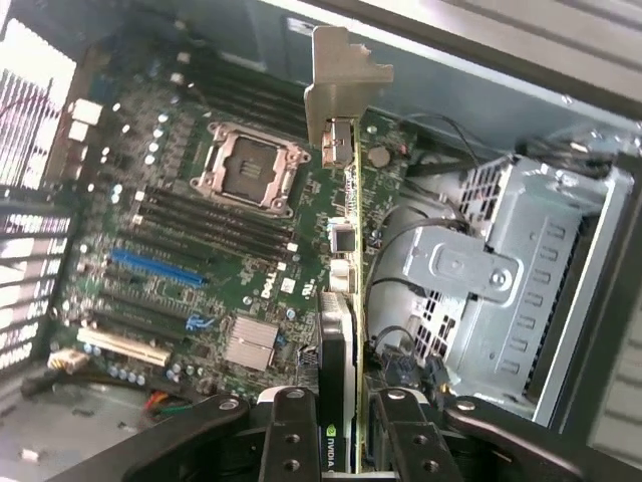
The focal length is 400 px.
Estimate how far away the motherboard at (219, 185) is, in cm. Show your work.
Physical span ~ 32.1 cm
Edge pixels: (142, 386), (263, 74)
Span in pixels = sqrt((263 - 142)**2 + (386 - 74)**2) = 335 px
Depth = focal length * physical span / span in pixels = 400 * 32.1 / 335 = 38.3 cm
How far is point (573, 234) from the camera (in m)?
0.311
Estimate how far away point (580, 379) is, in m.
0.243
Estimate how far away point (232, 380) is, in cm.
38.7
